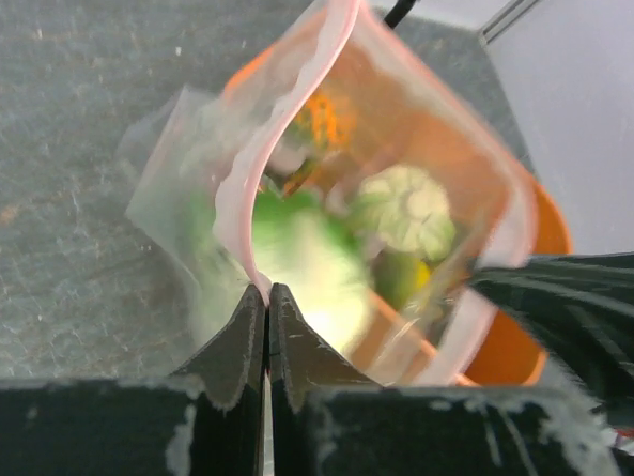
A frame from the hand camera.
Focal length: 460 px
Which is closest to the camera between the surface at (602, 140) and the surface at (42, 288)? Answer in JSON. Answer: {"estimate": "surface at (42, 288)"}
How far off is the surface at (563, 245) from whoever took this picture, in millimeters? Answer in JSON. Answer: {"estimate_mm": 533}
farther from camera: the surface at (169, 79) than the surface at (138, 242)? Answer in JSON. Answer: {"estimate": true}
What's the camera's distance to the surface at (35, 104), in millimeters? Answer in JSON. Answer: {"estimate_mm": 453}
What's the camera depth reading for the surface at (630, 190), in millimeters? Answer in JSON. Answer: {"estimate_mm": 785}
